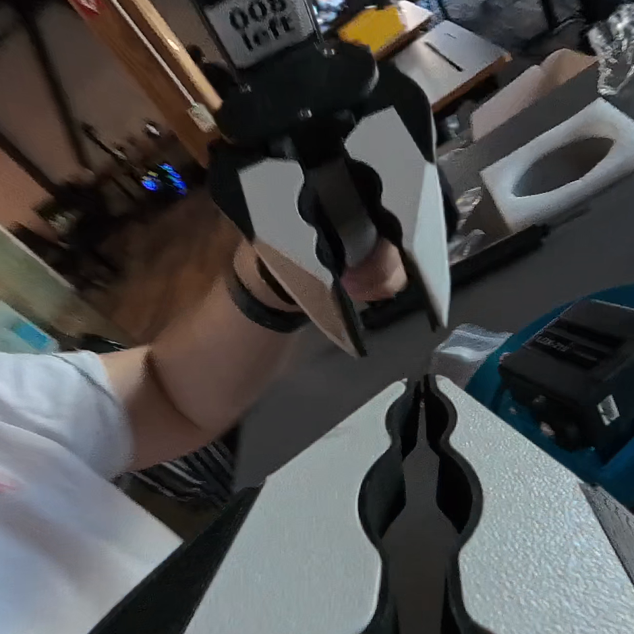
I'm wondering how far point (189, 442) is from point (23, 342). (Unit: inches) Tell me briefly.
The Euclidean distance from point (23, 342) to point (189, 442) measures 131.6 in.

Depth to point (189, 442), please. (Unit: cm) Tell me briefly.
Point (189, 442) has a depth from the camera of 50.3 cm.

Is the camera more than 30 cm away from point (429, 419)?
nope

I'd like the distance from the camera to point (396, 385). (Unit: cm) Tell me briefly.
Along the camera's viewing axis, point (396, 385) is 12.5 cm out.

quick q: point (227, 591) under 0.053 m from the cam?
nope

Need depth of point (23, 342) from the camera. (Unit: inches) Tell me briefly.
The depth of point (23, 342) is 137.6 in.

